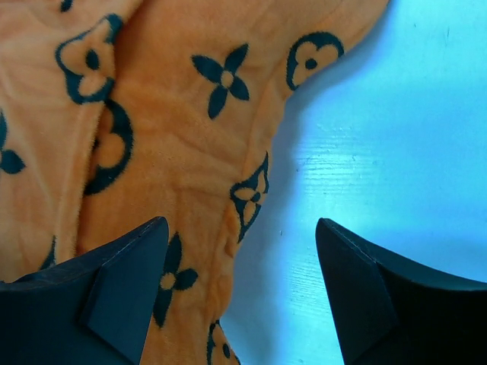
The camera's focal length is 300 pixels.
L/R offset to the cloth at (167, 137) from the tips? Left 44 millimeters
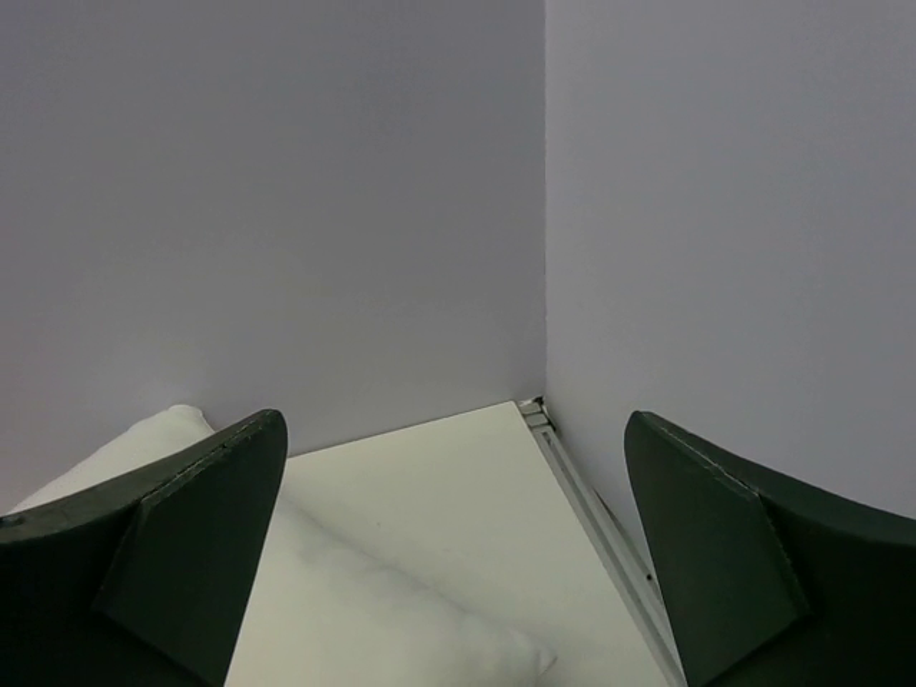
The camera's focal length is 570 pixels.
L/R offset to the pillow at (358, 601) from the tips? Left 81 millimeters
